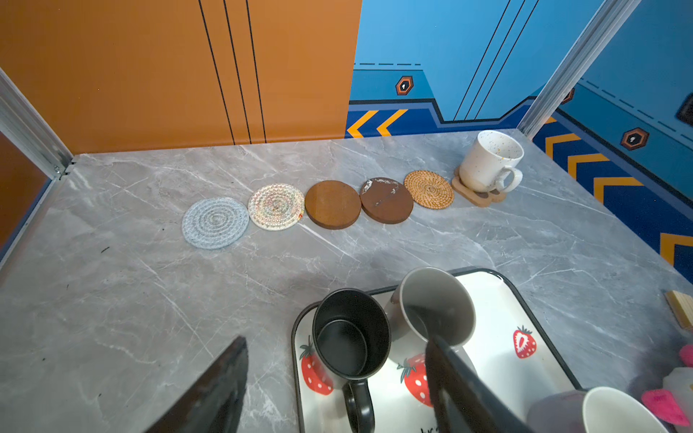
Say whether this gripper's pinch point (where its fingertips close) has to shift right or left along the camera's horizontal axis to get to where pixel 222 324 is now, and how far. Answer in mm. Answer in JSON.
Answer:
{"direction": "left", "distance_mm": 155}

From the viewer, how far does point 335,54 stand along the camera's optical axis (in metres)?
0.497

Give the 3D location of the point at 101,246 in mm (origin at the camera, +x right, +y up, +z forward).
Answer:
(-366, -50, 376)

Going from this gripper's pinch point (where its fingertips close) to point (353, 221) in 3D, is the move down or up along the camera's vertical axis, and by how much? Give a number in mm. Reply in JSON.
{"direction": "up", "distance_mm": 36}

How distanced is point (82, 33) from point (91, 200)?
252 millimetres

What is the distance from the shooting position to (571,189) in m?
0.585

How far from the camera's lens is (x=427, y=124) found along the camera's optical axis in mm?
685

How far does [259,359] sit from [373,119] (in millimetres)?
548

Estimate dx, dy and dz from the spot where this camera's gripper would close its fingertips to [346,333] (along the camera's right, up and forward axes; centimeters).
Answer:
(1.2, -10.2, 23.3)

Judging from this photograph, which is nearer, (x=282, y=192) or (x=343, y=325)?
(x=343, y=325)

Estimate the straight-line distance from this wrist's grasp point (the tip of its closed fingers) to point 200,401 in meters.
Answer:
0.047

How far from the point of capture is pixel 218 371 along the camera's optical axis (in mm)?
75

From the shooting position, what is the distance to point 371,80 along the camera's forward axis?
55.5cm

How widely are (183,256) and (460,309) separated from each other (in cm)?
39.5

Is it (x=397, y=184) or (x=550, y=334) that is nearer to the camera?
(x=550, y=334)

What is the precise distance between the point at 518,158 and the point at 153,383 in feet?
2.126

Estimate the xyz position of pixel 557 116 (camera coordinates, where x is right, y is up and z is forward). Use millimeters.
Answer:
(631, 258, 696)

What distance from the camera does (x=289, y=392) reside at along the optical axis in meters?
0.291

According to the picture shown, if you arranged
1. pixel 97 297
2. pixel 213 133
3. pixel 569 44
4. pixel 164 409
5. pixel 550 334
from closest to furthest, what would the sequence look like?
1. pixel 164 409
2. pixel 97 297
3. pixel 550 334
4. pixel 213 133
5. pixel 569 44

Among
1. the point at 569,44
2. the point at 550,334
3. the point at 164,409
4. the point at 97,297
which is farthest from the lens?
the point at 569,44

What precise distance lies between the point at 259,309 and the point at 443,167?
0.494 m

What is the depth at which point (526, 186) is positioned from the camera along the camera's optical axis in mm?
574

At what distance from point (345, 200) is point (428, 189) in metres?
0.188

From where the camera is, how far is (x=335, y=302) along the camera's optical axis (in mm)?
287

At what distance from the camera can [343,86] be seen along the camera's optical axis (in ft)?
1.802

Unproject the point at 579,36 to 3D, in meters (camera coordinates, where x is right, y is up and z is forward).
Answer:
(0.601, 0.407, 0.602)

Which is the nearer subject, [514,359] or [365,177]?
[514,359]
